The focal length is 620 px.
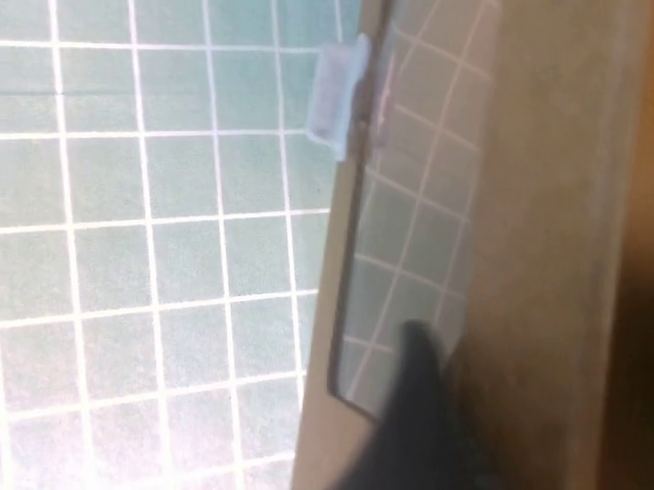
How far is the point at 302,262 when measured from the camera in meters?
0.363

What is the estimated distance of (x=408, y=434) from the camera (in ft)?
0.250

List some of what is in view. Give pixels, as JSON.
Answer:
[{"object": "window", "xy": [409, 254]}]

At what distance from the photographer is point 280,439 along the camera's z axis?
35.7 cm
